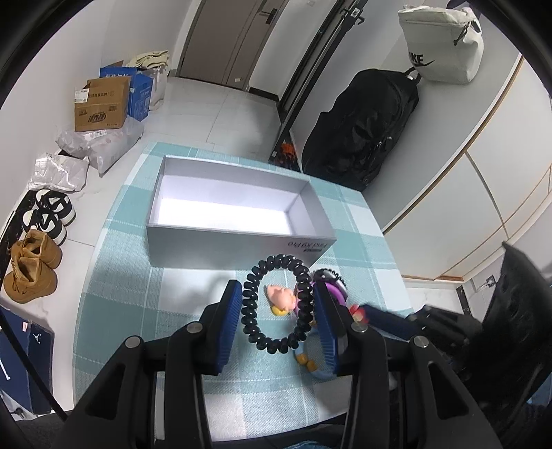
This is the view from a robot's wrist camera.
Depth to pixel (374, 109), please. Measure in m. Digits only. 0.417
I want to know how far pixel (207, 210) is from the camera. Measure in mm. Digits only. 246
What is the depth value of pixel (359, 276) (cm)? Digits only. 28.4
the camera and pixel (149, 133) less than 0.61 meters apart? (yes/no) No.
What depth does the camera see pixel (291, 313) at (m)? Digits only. 0.209
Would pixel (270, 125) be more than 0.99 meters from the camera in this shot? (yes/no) Yes.
